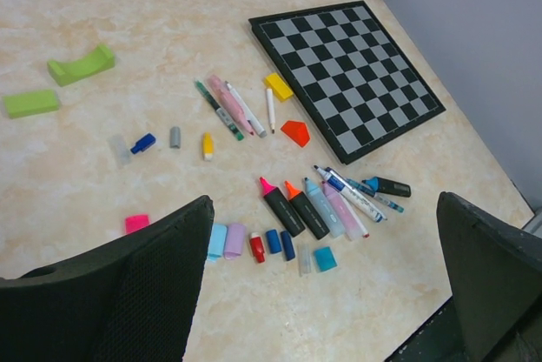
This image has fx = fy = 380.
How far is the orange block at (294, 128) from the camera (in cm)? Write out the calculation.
Real size ≈ 4.6 cm
Endpoints: (287, 122), (308, 140)
Size in the image = √((308 - 287)² + (140 - 122)²) = 28 px
Depth = focal length · real size / size in the image = 380 · 4.6 / 28 = 62.4 cm
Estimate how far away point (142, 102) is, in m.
0.530
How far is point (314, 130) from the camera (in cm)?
64.8
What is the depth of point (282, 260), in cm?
51.6
